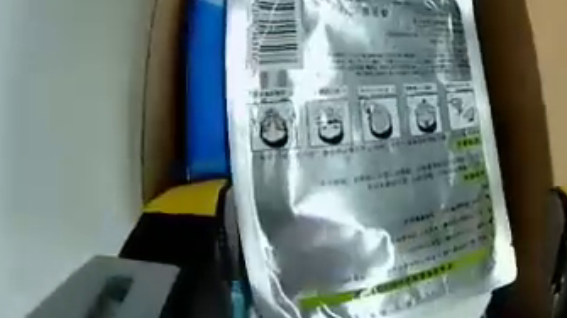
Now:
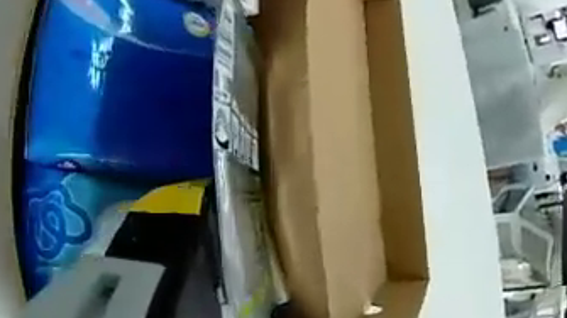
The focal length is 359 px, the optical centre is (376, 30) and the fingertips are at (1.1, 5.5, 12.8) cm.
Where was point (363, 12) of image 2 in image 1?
out of view
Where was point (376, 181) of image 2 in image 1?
out of view
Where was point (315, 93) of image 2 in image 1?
[538, 42]
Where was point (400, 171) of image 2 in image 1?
out of view
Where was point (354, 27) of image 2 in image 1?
out of view
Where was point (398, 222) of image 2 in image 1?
out of view
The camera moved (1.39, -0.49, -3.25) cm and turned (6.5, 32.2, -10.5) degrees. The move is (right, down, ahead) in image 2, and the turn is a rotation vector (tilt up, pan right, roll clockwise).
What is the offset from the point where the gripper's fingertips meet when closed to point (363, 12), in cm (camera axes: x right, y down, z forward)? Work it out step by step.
Match in image 1: out of view, so can't triangulate
Depth by eye ≈ 37.0 cm
Right of the camera = (x − centre x) × depth / focal length = (363 − 376) × 37.0 / 359 = -1.3 cm
Down from the camera = (y − centre y) × depth / focal length = (12 − 30) × 37.0 / 359 = -1.9 cm
From the fingertips = (right, down, depth) − fingertips = (-1.3, -1.9, 37.0) − (1.1, 5.5, 12.8) = (-2.4, -7.4, 24.2) cm
If I closed now, would that point be between the fingertips? no
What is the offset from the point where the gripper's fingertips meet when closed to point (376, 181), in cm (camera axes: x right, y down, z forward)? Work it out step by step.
Match in image 1: out of view, so can't triangulate
Depth by eye ≈ 30.5 cm
Right of the camera ≈ 0.0 cm
Down from the camera ≈ 13.7 cm
From the fingertips = (right, down, depth) − fingertips = (0.0, 13.7, 30.5) − (1.1, 5.5, 12.8) = (-1.1, 8.2, 17.7) cm
If I closed now, would that point be between the fingertips? no
